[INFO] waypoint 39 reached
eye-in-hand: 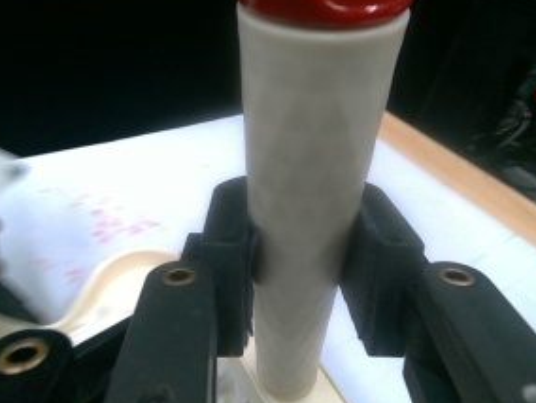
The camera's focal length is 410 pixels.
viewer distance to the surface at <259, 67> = 6.4 centimetres
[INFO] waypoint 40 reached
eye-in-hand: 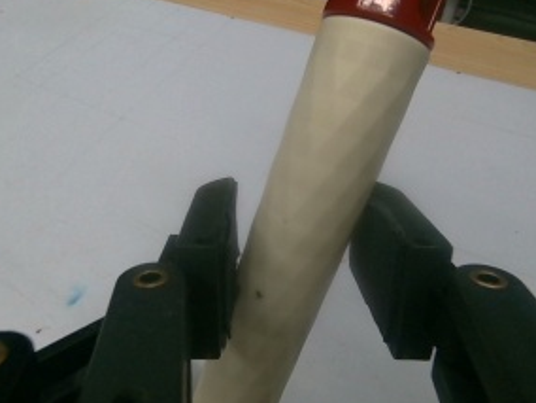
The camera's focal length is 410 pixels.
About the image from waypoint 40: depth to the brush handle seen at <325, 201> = 8.3 centimetres
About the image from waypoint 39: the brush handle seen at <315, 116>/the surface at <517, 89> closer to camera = the brush handle seen at <315, 116>
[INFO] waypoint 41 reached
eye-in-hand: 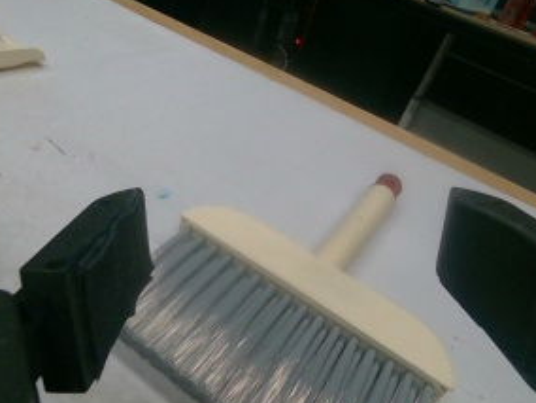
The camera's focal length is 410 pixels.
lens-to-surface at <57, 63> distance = 38.3 centimetres
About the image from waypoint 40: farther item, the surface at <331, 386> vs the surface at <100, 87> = the surface at <100, 87>
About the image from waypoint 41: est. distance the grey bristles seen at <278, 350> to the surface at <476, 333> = 14.2 centimetres
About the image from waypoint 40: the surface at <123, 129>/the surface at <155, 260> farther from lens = the surface at <123, 129>
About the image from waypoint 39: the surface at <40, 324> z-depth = 22.0 centimetres
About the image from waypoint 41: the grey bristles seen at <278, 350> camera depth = 18.7 centimetres
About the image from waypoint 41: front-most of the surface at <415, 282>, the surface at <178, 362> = the surface at <178, 362>
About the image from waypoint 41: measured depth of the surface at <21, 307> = 6.4 centimetres
